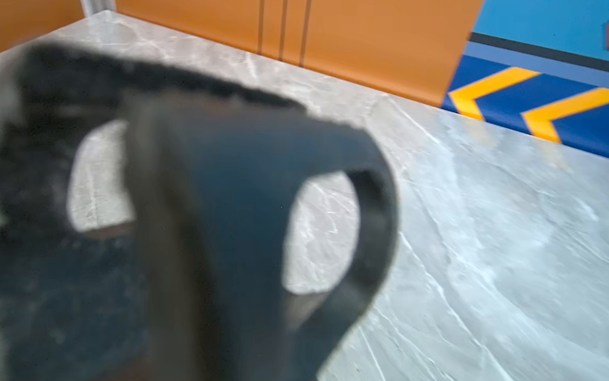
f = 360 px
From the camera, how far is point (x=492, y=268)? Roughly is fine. 316 mm
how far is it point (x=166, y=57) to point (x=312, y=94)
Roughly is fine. 221 mm
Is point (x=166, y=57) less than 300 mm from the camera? No
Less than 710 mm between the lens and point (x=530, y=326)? Yes
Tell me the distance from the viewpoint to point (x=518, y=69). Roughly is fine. 462 mm
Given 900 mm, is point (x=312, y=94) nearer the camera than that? Yes
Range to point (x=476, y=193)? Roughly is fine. 376 mm
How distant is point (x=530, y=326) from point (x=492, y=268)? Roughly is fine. 45 mm
